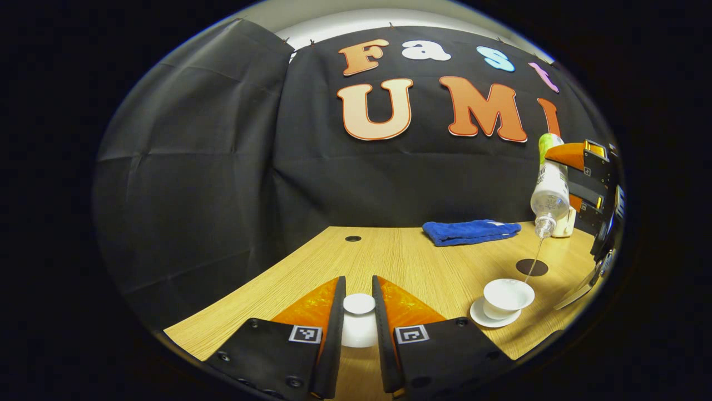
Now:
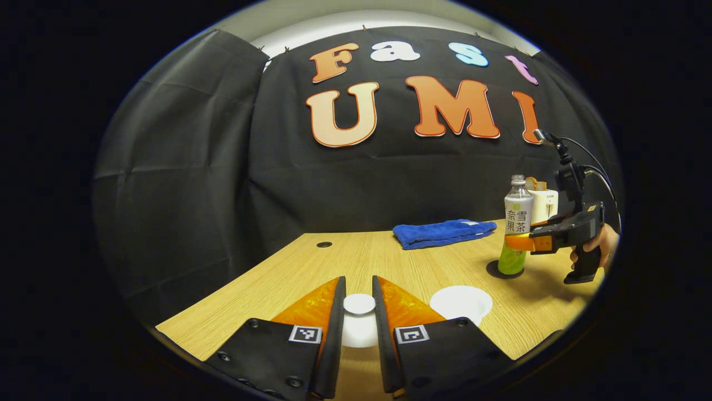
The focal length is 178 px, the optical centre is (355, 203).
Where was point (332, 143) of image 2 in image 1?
[365, 137]
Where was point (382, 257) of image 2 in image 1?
[416, 253]
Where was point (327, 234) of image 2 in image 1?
[354, 228]
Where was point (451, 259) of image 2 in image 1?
[483, 257]
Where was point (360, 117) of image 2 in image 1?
[394, 112]
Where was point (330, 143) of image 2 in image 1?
[362, 136]
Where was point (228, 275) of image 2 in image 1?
[248, 268]
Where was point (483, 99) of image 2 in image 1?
[512, 103]
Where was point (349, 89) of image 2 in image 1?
[383, 84]
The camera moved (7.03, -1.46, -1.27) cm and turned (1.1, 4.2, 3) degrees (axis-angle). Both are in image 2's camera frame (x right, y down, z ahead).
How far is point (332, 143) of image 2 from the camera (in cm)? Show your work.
In image 1: (365, 137)
Lens distortion: too large to triangulate
Depth ≈ 71.1 cm
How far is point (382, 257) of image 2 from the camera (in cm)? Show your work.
In image 1: (416, 253)
Lens distortion: too large to triangulate
Depth ≈ 49.7 cm
